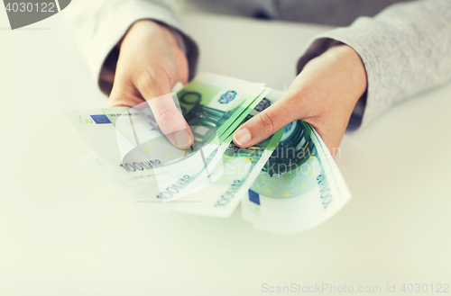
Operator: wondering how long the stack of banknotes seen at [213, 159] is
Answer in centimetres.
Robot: About 23.0 centimetres
